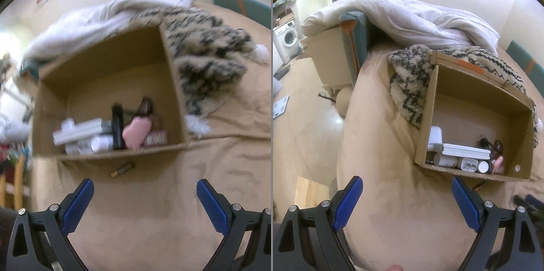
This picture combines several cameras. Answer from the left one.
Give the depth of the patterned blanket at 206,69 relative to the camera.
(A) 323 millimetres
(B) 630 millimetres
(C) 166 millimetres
(C) 166 millimetres
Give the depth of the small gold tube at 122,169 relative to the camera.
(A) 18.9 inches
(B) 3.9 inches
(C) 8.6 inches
(C) 8.6 inches
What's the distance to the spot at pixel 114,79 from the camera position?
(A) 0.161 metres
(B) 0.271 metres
(B) 0.271 metres
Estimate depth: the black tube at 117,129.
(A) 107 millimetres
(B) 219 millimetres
(B) 219 millimetres
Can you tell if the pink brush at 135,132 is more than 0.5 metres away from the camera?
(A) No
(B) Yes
(A) No
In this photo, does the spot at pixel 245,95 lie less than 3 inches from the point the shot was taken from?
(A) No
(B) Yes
(A) No
